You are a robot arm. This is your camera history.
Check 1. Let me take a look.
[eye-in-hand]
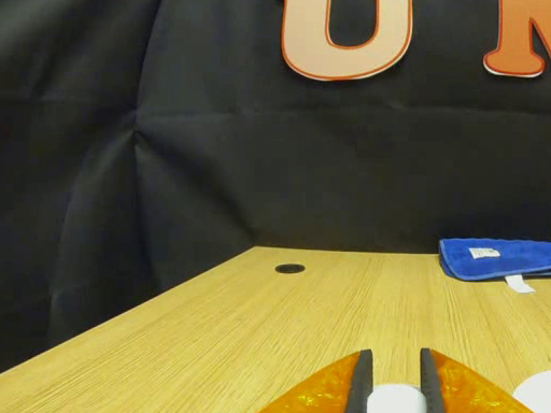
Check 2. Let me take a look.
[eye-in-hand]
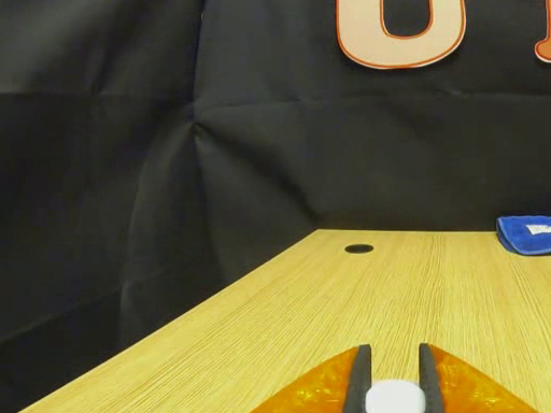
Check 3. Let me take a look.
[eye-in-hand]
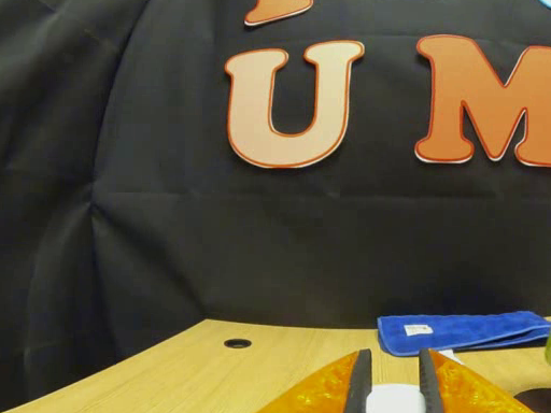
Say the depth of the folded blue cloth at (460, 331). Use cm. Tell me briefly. 53.7 cm or so.
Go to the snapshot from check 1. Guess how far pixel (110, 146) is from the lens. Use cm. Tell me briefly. Somewhere near 63.8 cm.
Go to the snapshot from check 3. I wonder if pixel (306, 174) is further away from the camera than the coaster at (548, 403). Yes
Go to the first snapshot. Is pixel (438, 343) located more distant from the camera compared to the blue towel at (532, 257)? No
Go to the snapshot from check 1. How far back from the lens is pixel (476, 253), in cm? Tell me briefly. Approximately 53.7 cm.
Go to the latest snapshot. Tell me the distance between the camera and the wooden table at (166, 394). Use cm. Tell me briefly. It's 39.6 cm away.
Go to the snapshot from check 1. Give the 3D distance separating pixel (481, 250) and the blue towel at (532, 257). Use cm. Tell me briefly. They're about 9.9 cm apart.
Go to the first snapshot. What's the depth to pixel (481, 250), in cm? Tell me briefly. The camera is 54.2 cm from pixel (481, 250).
